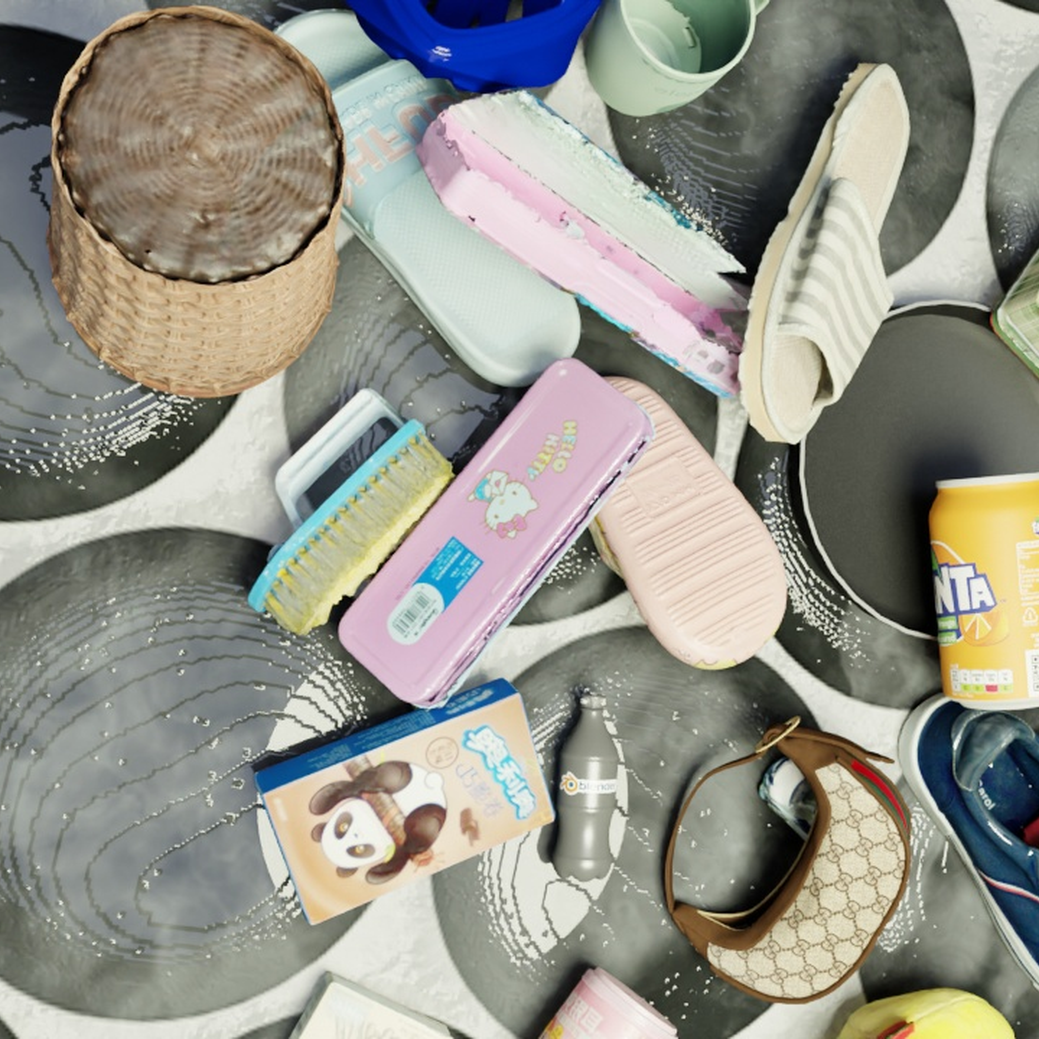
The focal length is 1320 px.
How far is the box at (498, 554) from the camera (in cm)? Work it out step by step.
Edges: (614, 387), (377, 679)
Physical span ≈ 21.4 cm
Apparent span = sqrt((614 - 377)^2 + (679 - 387)^2) = 376 px
Distance from the camera = focal length * physical span / apparent span = 1320 * 21.4 / 376 = 75.1 cm
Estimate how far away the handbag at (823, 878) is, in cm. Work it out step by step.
Edges: (795, 717), (795, 1004)
Physical span ≈ 17.6 cm
Apparent span = 1004 - 717 = 287 px
Distance from the camera = focal length * physical span / apparent span = 1320 * 17.6 / 287 = 80.9 cm
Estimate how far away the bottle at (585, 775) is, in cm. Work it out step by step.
Edges: (594, 692), (579, 882)
Physical span ≈ 11.5 cm
Apparent span = sqrt((594 - 579)^2 + (882 - 692)^2) = 191 px
Distance from the camera = focal length * physical span / apparent span = 1320 * 11.5 / 191 = 79.5 cm
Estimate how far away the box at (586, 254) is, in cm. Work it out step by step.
Edges: (436, 115), (742, 347)
Physical span ≈ 21.4 cm
Apparent span = sqrt((742 - 436)^2 + (347 - 115)^2) = 384 px
Distance from the camera = focal length * physical span / apparent span = 1320 * 21.4 / 384 = 73.6 cm
